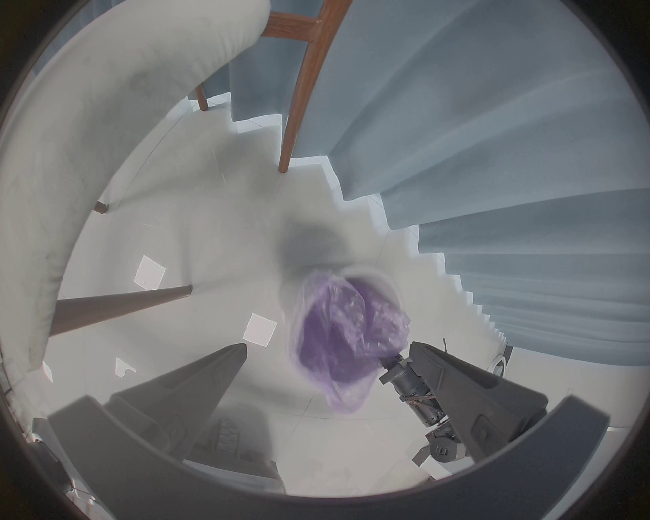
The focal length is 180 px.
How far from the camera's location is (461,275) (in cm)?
72.0

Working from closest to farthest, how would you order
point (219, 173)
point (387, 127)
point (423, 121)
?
1. point (423, 121)
2. point (387, 127)
3. point (219, 173)

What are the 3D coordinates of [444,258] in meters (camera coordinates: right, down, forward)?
(0.543, -0.009, 0.704)

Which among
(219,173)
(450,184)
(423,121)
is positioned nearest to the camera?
(423,121)

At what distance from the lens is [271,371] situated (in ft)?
1.475

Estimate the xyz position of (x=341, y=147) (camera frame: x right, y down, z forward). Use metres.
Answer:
(0.043, -0.296, 0.412)

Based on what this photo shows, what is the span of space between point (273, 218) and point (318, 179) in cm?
18.2

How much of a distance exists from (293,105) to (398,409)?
1.124 metres

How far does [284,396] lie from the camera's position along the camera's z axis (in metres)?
0.460

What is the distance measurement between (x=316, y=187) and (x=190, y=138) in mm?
405

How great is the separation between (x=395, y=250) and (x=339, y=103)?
0.487 metres

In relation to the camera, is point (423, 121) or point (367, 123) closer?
point (423, 121)

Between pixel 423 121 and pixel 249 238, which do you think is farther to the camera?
pixel 249 238

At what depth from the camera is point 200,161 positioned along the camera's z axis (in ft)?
1.247

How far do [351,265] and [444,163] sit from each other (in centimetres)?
37.2

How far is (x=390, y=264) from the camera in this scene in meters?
0.593

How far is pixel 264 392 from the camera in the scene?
0.439 metres

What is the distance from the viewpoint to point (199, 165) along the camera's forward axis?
381mm

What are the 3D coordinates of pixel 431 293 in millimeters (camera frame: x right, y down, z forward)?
(459, 139, 676)

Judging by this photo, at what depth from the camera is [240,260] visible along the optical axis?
43.1 centimetres

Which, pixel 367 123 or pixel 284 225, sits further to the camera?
pixel 284 225

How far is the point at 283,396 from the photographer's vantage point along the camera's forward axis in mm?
459

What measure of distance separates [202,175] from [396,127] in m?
0.477
